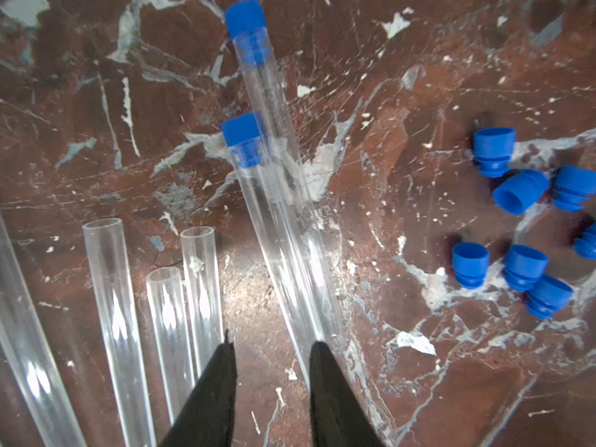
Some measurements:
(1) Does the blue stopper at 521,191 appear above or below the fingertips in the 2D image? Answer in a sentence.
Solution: In the 2D image, the blue stopper at 521,191 is above the fingertips.
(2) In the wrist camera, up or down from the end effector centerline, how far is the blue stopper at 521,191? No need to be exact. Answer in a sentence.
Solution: Measured in the wrist cam image, the blue stopper at 521,191's vertical distance from the end effector's aim line is 0.03 m up.
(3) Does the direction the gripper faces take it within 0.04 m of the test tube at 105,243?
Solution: No
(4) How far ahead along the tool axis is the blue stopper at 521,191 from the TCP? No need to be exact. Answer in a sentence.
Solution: In the gripper's forward direction, the gap from the tips to the blue stopper at 521,191 measures 0.06 m.
